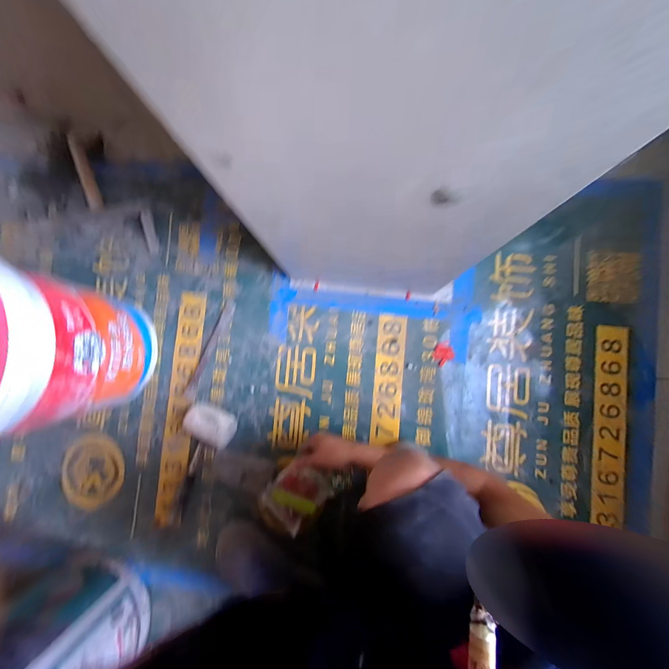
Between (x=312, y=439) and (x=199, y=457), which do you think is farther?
(x=199, y=457)

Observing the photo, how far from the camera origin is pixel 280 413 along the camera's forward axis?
671 mm

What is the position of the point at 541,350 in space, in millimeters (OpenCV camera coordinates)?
(475, 36, 647)

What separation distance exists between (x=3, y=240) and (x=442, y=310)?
3.698 ft

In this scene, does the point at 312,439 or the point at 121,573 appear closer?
the point at 312,439

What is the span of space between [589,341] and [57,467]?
1.31 metres

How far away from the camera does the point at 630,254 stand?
610 millimetres

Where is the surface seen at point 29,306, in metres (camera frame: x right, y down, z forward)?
(-0.448, -0.041, 0.415)

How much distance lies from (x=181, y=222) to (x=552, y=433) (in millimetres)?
1014

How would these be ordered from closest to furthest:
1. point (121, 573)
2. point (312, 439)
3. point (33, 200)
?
point (312, 439) < point (121, 573) < point (33, 200)

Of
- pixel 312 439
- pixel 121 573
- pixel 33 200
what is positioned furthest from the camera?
pixel 33 200

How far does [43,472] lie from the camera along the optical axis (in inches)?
27.43

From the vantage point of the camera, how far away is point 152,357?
26.89 inches

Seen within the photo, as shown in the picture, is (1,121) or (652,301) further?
(1,121)

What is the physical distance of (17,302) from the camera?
0.40 metres

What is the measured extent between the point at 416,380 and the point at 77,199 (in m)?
0.96

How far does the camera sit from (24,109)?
743 mm

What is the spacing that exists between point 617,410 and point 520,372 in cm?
22.7

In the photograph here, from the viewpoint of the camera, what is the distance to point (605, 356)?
2.106ft

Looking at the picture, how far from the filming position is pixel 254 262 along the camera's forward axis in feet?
2.28

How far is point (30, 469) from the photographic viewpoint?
694 mm

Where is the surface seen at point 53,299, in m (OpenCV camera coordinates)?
(-0.463, -0.058, 0.467)

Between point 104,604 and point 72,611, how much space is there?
54mm
